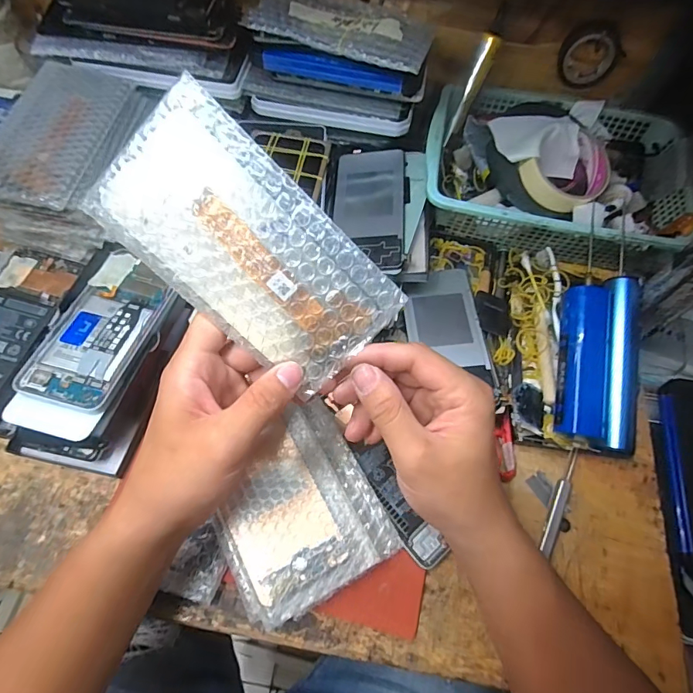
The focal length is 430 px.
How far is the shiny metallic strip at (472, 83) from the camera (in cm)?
45.8
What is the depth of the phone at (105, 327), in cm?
37.4
